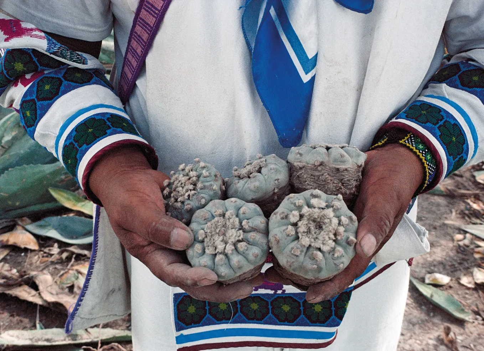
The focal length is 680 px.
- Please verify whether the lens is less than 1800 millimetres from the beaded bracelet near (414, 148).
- yes
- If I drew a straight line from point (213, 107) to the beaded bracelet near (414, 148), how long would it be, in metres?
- 0.222 metres
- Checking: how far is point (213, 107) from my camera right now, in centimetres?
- 74.7 centimetres
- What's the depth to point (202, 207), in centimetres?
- 72.7 centimetres
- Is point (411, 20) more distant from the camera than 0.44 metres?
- yes
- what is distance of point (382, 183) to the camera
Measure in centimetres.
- 69.8 centimetres
